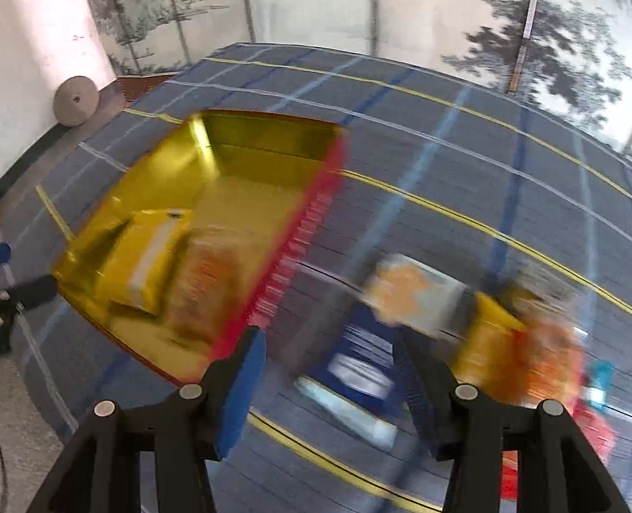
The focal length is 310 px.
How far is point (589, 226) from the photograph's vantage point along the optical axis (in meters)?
0.232

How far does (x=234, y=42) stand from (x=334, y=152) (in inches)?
48.14

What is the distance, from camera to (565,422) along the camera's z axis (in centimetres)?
5.1

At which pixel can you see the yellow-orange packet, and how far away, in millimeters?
(523, 345), 142 millimeters

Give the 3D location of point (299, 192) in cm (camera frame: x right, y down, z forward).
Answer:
(-1.5, -5.8, 27.2)

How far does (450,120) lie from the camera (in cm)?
34.0

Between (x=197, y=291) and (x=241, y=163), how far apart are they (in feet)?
0.527

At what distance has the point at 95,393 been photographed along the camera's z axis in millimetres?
174

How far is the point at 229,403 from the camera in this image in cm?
7.5

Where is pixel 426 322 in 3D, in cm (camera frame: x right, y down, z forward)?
(6.9, 4.2, 18.1)

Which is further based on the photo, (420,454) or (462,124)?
(462,124)

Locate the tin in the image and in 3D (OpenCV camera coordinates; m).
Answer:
[259, 186], at (-0.054, -0.066, 0.282)

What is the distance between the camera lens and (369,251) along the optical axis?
234mm

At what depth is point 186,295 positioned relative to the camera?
0.197 metres

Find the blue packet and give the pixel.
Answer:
[363,355]

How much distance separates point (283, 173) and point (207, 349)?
0.178m

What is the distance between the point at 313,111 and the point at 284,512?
40.4 cm

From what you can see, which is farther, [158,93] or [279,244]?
[158,93]

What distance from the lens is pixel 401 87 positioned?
1.304ft
